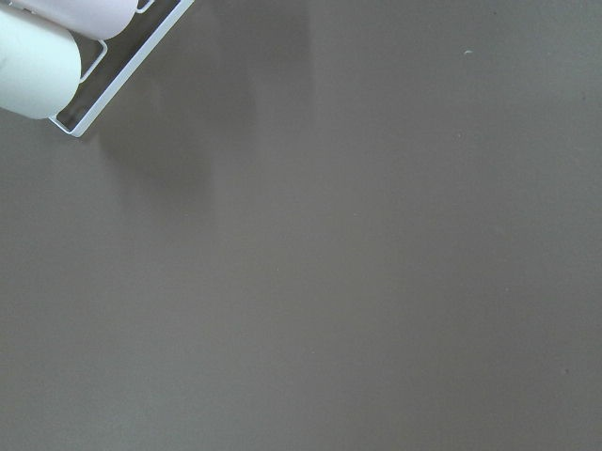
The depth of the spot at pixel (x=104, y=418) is 40 centimeters.
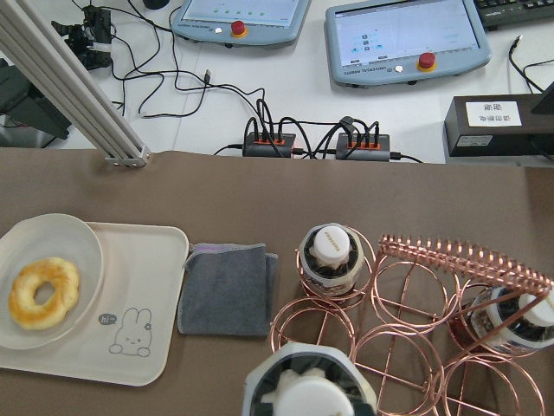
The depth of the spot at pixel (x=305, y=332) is 52 centimeters.
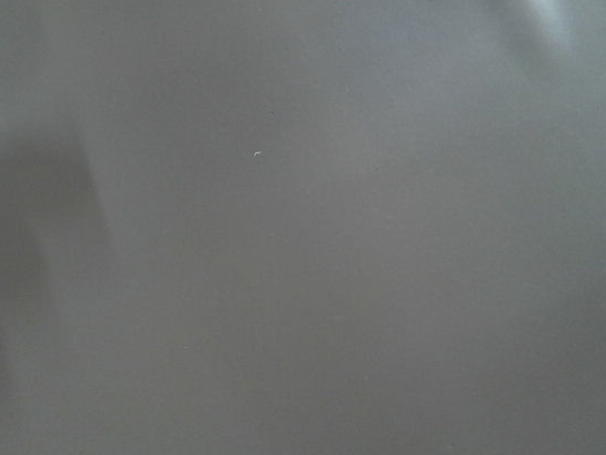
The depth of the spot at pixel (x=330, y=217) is 46 centimeters.
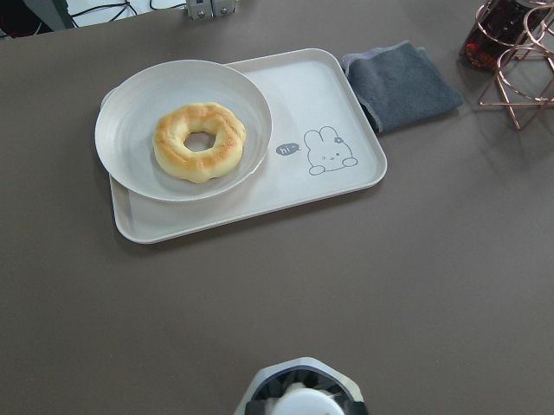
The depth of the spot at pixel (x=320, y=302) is 40 centimeters.
